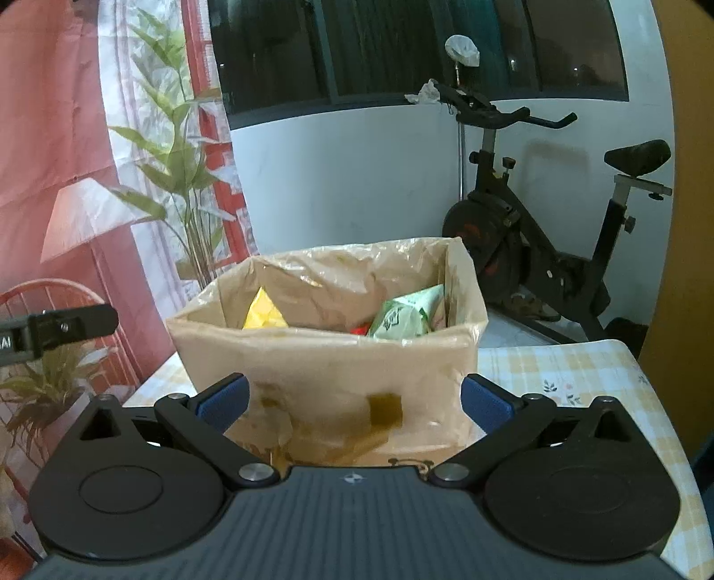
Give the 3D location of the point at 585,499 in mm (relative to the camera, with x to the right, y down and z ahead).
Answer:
(41, 36, 40)

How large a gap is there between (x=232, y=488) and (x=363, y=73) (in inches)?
65.45

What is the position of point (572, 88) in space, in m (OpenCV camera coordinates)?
(0.888, -0.840, 0.938)

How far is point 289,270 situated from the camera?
1.469ft

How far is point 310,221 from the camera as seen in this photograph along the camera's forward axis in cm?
129.0

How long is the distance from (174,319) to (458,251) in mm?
308

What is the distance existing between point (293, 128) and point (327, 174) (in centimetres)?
23.1

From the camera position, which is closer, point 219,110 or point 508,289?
point 219,110

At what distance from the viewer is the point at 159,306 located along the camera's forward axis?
662 millimetres

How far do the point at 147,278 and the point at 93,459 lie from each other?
70.2cm

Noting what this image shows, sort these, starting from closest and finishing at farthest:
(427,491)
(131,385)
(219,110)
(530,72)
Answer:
(427,491) < (131,385) < (219,110) < (530,72)

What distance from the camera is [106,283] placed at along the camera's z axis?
52.7 cm

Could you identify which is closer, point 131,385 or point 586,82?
point 131,385

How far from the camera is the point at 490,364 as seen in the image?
49.1 centimetres

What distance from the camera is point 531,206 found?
4.279 ft

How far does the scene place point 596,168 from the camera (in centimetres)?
94.0

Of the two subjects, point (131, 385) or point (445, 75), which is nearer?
point (131, 385)

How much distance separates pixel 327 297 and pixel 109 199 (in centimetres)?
49.3

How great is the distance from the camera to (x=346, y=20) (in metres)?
1.20

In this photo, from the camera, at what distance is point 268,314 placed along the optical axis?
37.5cm

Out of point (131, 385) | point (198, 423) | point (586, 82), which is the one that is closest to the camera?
point (198, 423)

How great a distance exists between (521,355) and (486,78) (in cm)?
151.4

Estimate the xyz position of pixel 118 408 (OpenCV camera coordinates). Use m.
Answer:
(-0.063, 0.030, 0.069)
